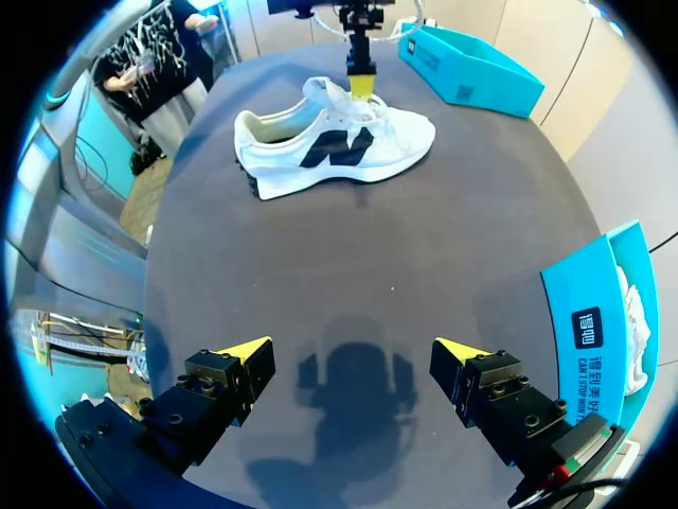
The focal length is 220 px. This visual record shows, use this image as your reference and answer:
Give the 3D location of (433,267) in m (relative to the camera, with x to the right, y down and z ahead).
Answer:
(0.098, 0.009, 0.263)

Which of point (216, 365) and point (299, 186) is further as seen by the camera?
point (299, 186)

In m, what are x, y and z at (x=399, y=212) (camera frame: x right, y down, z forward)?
(0.061, -0.064, 0.288)

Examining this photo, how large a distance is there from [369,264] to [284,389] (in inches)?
7.11

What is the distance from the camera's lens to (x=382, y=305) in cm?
24.9

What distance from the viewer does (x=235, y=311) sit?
24.6 cm

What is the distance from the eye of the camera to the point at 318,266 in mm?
265

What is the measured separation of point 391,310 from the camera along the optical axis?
0.811ft

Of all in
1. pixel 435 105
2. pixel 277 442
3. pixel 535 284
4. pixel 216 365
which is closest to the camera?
pixel 216 365

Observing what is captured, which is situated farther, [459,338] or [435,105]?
[435,105]

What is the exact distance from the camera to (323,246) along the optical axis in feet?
0.897

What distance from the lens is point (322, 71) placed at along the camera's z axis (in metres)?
0.445

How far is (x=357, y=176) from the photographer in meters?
0.294

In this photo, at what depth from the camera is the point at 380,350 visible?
232mm

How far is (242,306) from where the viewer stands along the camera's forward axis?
0.248 metres

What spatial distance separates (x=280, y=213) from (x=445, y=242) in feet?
0.738

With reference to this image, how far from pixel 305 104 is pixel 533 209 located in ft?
1.327

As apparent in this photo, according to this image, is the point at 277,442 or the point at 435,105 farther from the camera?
the point at 435,105

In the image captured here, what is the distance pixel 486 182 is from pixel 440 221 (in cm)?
13.2

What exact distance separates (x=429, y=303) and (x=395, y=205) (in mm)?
137

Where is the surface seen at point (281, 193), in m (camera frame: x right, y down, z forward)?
(-0.102, -0.094, 0.291)

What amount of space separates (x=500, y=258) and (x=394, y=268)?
0.522 feet

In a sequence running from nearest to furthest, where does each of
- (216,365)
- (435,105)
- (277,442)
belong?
(216,365)
(277,442)
(435,105)
